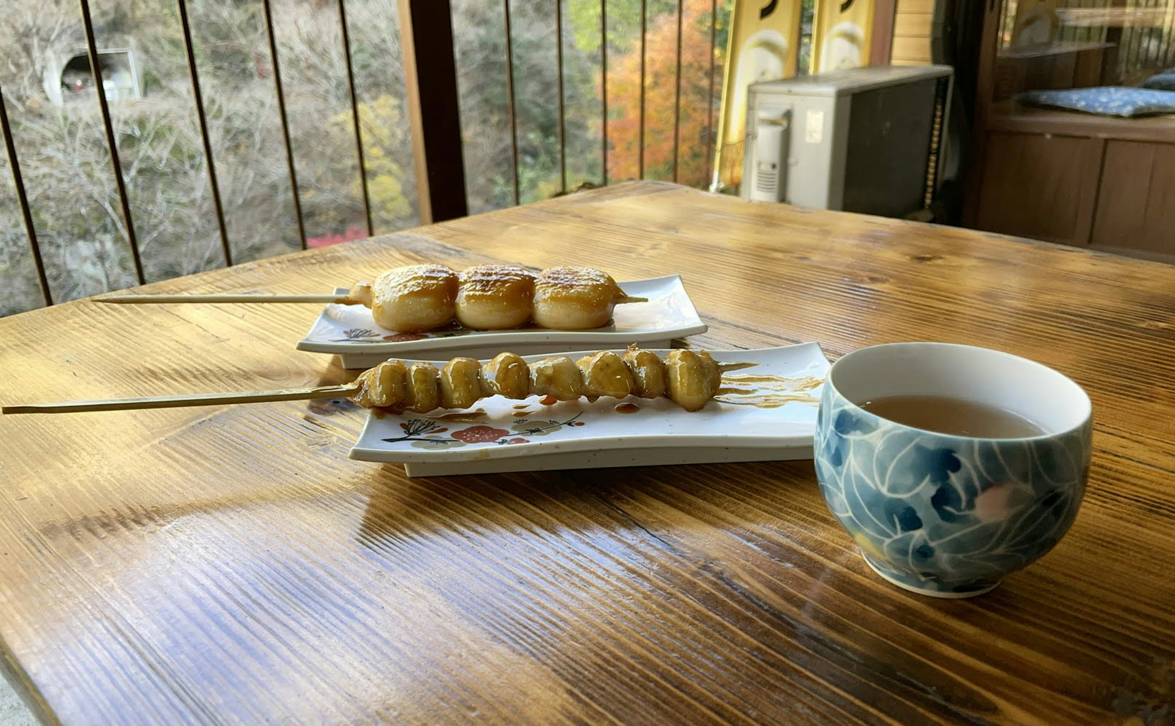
What's the actual width across the blue floral teacup @ 945,475? No need to be exact.
Answer: I'd put it at 7 cm.
Tell me how long the dango skewer @ 457,297 is, end to end. No need to be exact.
Answer: around 23 cm
How far from the camera would you say the blue floral teacup @ 945,475 is? No need to be exact.
Answer: I'd say 29 cm.
Quick question, how long is the white rectangular plate @ 611,428? No need to be exact.
Answer: Around 16 cm, longest side.
